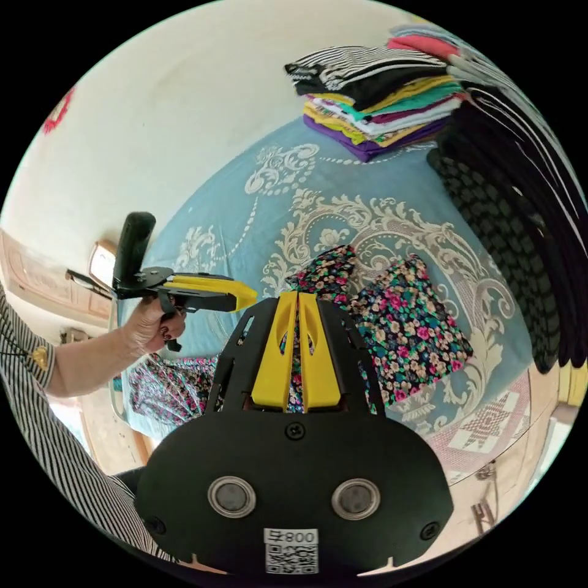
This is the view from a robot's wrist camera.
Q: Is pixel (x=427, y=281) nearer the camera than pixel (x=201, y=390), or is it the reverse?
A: pixel (x=427, y=281)
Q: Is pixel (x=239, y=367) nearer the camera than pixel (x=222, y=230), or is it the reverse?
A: pixel (x=239, y=367)
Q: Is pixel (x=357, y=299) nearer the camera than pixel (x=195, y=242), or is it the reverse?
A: pixel (x=357, y=299)
